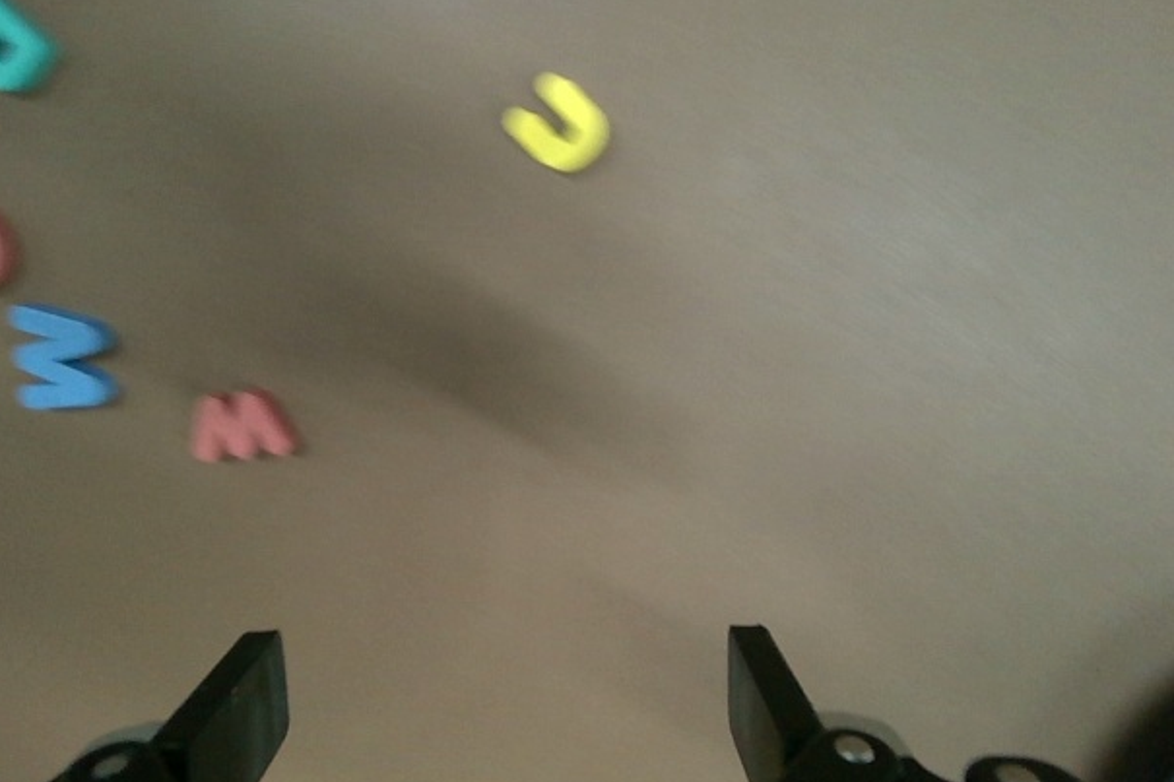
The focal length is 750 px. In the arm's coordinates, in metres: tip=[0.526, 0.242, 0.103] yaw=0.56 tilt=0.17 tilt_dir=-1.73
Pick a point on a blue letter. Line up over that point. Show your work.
Blue letter: pixel (72, 336)
Spot straight below the gripper: (556, 461)
Gap right in the image ≈ -0.171 m
Gap up in the image ≈ 0.046 m
Image right, in the arm's axes = (cos(yaw), sin(yaw)) = (cos(0.56), sin(0.56)) = (0.847, 0.531)
Image up, in the arm's axes = (-sin(yaw), cos(yaw)) = (-0.531, 0.847)
Move = gap right × image right + gap up × image up = -0.171 × (0.847, 0.531) + 0.046 × (-0.531, 0.847) = (-0.169, -0.052) m
Goal = tip + move = (0.526, 0.242) + (-0.169, -0.052) = (0.357, 0.190) m
Distance to move = √((-0.169)² + (-0.052)²) = 0.177 m
Already lined up (within 0.02 m)? 0.177 ≥ 0.02, so no
